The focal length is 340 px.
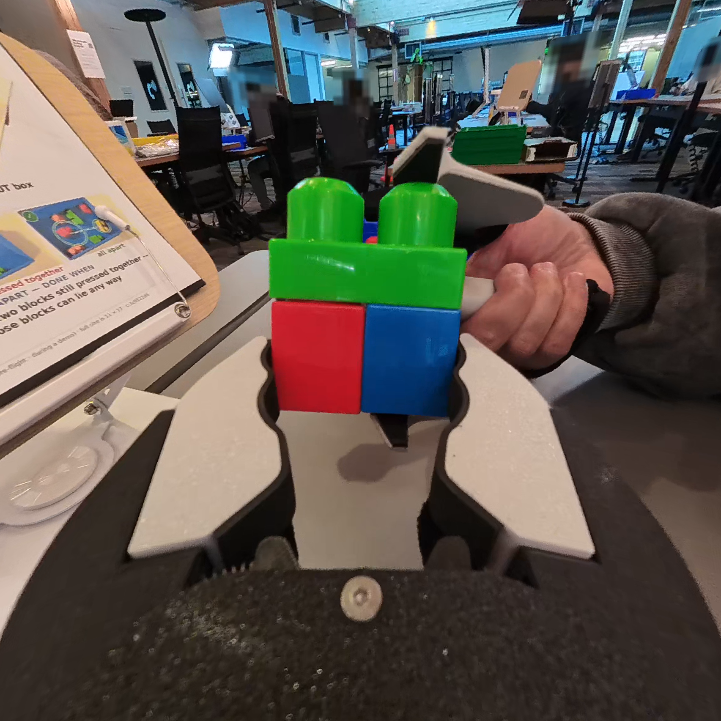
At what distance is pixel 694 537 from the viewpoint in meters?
0.223

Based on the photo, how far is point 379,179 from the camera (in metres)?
4.955

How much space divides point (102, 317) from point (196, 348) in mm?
241

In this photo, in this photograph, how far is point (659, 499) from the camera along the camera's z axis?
24.6cm

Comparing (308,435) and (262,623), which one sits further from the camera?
(308,435)

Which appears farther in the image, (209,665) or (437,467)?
(437,467)

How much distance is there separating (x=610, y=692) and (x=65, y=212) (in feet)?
1.114

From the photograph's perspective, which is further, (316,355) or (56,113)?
(56,113)

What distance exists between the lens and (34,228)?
22.5 cm

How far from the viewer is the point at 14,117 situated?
0.769ft

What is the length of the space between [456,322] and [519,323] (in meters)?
0.093

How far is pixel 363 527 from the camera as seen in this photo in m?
0.250

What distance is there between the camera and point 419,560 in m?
0.229

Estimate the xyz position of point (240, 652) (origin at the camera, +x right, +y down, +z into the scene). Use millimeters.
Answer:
(-15, 38, 44)

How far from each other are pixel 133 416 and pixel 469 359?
381mm

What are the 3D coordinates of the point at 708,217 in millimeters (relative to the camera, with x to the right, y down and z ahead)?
(239, -98, 229)

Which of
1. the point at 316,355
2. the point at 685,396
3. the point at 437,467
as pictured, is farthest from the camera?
the point at 685,396

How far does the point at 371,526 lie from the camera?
0.821ft

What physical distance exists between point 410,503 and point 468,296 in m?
0.167

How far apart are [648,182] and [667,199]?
503.1 cm

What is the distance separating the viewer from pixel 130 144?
2.280 meters

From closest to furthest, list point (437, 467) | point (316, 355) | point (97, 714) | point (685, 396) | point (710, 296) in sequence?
point (97, 714), point (437, 467), point (316, 355), point (710, 296), point (685, 396)

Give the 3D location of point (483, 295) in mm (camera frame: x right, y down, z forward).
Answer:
(68, -35, 185)
